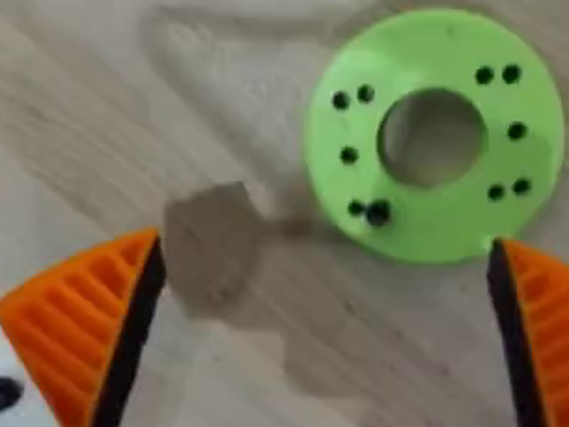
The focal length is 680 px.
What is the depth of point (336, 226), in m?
0.266
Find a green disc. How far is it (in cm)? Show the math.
Location: (428, 49)
Endpoints: (306, 136), (562, 136)
Size in pixels = 562 − 306 = 256 px
Physical size ≈ 8.7 cm
Depth = focal length × physical size / size in pixels = 680 × 8.7 / 256 = 23.1 cm
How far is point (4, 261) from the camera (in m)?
0.287
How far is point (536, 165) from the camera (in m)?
0.232
